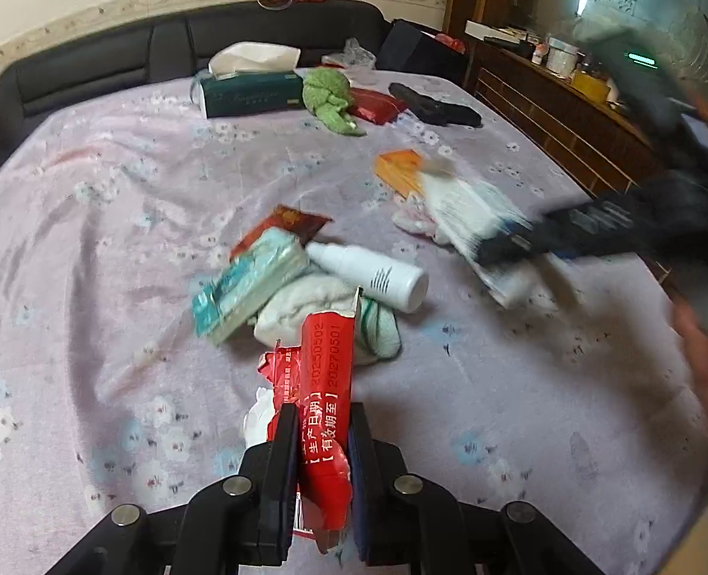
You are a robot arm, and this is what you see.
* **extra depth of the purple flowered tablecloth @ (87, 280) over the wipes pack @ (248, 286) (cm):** 4.1
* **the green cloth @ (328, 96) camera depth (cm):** 45.5
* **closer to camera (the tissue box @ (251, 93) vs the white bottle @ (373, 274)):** white bottle
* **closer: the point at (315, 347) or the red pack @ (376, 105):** point at (315, 347)
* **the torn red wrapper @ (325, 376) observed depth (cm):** 11.0
